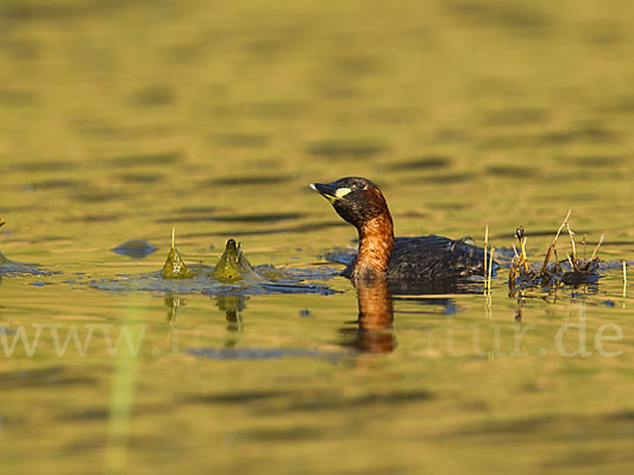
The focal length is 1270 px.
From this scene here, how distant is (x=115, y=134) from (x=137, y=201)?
6.06m

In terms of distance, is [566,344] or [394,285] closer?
[566,344]

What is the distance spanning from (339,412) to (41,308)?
431cm

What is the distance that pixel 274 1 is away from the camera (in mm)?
45209

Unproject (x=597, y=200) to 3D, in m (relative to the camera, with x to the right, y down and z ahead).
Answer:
(3.86, -0.51, 17.53)

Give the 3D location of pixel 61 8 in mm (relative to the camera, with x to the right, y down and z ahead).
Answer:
(-8784, -7865, 43690)

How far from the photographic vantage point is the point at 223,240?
15485 mm

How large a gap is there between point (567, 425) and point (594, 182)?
462 inches

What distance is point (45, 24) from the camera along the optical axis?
40.5 m

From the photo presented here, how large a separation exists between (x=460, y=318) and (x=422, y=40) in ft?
88.2

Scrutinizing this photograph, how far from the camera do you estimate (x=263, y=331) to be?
10.1 metres

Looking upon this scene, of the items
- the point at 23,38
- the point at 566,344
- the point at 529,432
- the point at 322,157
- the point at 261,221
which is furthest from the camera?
the point at 23,38

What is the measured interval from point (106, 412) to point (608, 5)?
130 feet

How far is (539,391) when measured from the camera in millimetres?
8276

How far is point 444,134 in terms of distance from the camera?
75.7 ft

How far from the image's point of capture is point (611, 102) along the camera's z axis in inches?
1049

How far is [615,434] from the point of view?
7407 millimetres

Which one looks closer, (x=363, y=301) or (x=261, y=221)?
(x=363, y=301)

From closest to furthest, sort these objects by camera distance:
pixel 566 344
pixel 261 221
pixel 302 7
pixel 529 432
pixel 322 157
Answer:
1. pixel 529 432
2. pixel 566 344
3. pixel 261 221
4. pixel 322 157
5. pixel 302 7

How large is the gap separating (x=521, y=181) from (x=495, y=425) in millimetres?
11827

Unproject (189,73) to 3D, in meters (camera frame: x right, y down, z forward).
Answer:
(-3.14, -4.06, 31.39)

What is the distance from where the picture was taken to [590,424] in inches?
298

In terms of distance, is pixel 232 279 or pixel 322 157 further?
pixel 322 157
